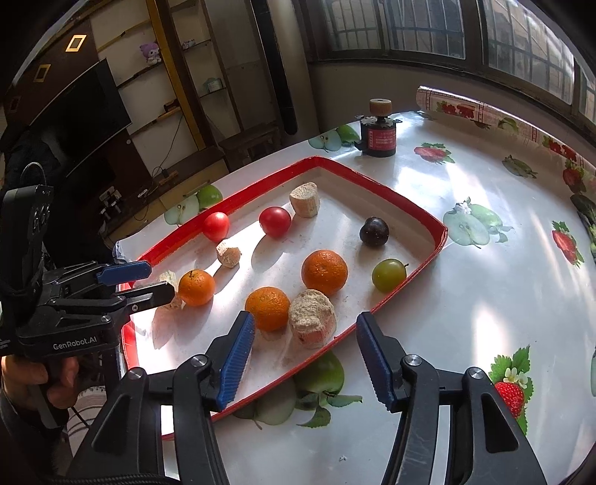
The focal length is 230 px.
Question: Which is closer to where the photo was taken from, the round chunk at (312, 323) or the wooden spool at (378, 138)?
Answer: The round chunk

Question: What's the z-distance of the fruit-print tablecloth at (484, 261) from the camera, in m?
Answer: About 0.176 meters

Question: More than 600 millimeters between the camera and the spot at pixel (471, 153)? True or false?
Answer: False

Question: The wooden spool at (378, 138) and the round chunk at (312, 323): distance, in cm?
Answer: About 29.3 centimeters

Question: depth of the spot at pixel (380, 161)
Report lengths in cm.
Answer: About 31.9 centimeters

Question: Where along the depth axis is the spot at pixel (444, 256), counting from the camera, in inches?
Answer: About 7.6 inches

